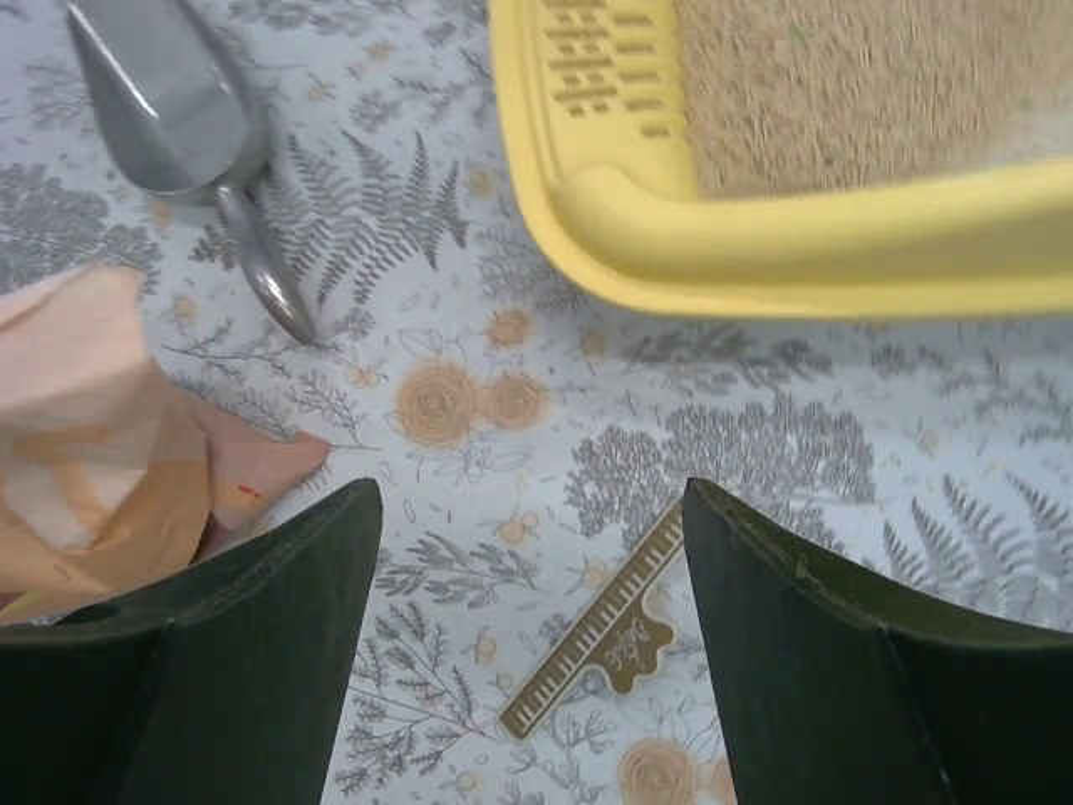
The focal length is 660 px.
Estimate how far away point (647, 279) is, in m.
0.259
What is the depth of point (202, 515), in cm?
31.4
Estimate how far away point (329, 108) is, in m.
0.365
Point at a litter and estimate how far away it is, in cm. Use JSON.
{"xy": [839, 86], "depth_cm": 31.6}
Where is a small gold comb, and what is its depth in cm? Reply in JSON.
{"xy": [604, 644], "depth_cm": 32.7}
